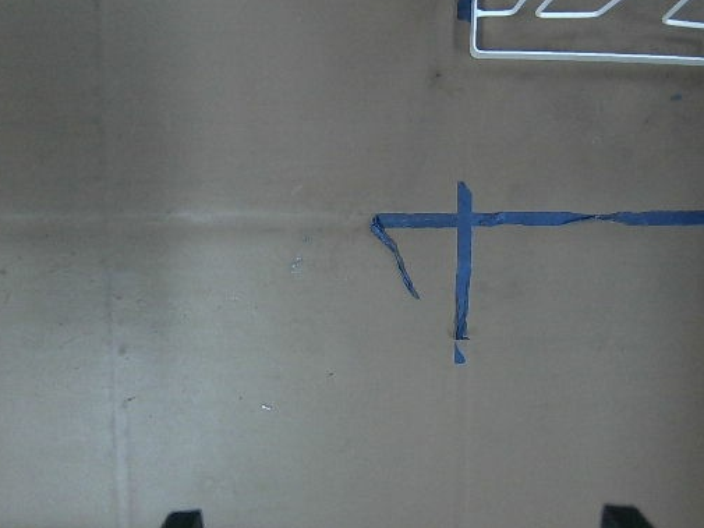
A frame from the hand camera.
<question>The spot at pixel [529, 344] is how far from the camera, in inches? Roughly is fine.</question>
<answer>The camera is 18 inches from the spot at pixel [529, 344].</answer>
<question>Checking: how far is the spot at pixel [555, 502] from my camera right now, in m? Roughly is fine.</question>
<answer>0.47 meters from the camera.</answer>
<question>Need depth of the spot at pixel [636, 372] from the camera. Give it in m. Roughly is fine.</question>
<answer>Roughly 0.46 meters from the viewpoint.</answer>
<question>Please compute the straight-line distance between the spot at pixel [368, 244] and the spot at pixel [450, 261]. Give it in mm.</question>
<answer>That's roughly 59 millimeters.</answer>
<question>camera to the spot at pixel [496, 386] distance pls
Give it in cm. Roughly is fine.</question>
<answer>Maybe 46 centimeters.</answer>
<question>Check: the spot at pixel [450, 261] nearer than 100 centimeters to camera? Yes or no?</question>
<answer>yes</answer>
